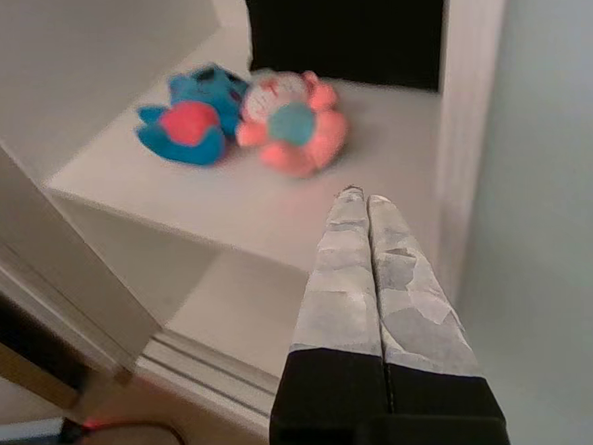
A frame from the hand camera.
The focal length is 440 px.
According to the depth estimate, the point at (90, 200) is 633 millimetres from the camera.
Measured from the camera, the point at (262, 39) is 714 millimetres away.
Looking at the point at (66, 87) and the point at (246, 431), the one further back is the point at (246, 431).
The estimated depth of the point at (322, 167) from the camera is 588 millimetres.
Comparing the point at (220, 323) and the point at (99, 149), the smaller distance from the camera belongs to the point at (99, 149).
